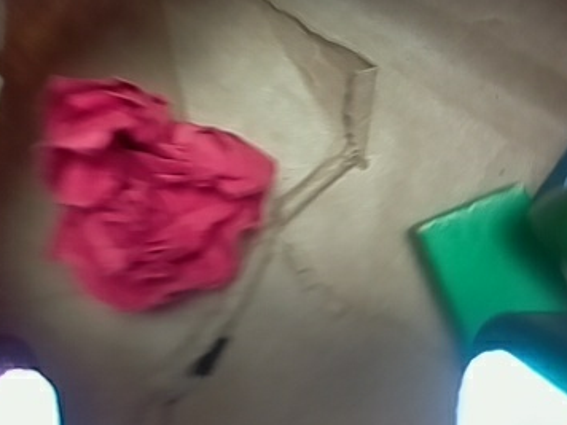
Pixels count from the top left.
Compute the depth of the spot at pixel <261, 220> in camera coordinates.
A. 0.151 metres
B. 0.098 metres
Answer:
A.
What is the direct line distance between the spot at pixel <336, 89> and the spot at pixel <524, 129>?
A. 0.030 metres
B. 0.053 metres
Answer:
B.
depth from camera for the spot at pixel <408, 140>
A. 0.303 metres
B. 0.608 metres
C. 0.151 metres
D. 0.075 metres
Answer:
C.
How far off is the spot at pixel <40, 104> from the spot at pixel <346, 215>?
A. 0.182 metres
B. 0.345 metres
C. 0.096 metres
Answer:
C.
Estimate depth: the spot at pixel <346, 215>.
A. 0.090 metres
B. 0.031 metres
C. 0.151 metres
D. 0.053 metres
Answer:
C.
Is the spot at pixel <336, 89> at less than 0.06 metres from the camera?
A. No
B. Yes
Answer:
A.
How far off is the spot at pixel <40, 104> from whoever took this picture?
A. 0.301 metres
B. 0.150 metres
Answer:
B.
